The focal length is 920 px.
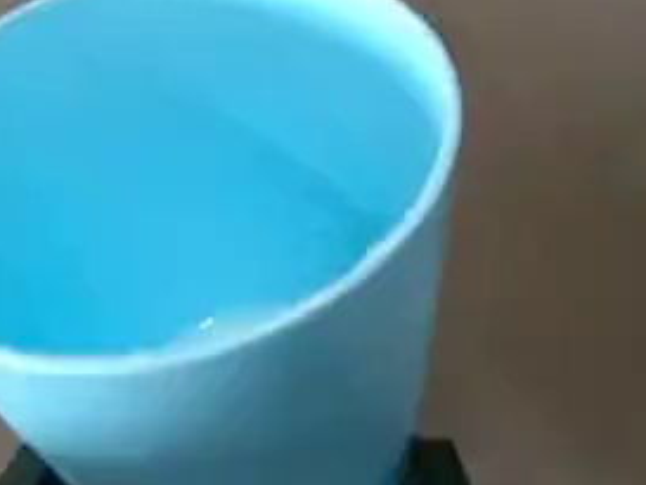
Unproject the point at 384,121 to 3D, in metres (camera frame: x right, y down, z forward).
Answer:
(0.009, -0.017, 0.130)

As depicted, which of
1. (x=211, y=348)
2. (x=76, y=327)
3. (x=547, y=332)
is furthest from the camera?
(x=547, y=332)

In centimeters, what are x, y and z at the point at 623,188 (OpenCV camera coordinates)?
(6.7, -1.2, 20.7)

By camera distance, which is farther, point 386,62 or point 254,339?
point 386,62

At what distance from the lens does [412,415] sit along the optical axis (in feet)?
0.457

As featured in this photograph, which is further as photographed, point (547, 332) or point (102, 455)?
point (547, 332)

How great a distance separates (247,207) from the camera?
0.154 metres

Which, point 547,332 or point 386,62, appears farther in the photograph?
point 547,332

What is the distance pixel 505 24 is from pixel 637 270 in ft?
0.297

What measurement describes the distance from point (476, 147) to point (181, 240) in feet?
0.304

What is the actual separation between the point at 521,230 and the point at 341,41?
3.50 inches

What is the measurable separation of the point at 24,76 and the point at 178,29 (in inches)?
0.91

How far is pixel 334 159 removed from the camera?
5.61 inches

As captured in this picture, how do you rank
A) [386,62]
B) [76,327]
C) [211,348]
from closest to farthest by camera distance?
[211,348] < [386,62] < [76,327]

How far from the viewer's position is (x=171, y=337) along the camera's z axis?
0.167 meters

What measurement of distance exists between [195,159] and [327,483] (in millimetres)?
55

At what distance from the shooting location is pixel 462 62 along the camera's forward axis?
243 mm

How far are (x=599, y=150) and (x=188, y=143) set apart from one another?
11.2cm

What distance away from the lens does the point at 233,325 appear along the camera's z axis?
0.564ft

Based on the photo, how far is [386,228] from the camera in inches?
5.63

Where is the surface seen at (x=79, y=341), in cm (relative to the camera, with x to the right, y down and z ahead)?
(-3.9, 1.6, 14.6)

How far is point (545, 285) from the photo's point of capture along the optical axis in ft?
0.631

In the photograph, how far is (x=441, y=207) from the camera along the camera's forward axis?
0.334ft
